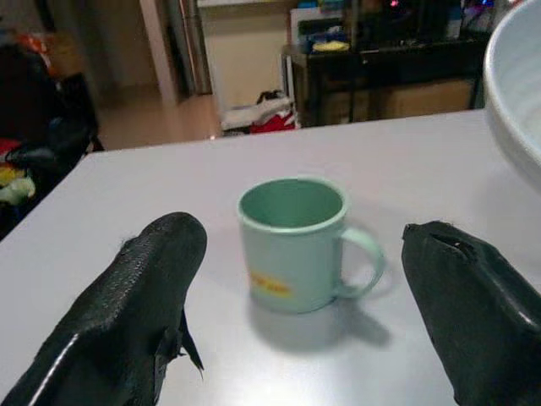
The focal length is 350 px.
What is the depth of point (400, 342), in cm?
24.3
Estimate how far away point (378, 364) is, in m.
0.230
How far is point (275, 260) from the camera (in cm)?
23.6
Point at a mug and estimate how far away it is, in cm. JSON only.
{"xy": [296, 241], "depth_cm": 22.8}
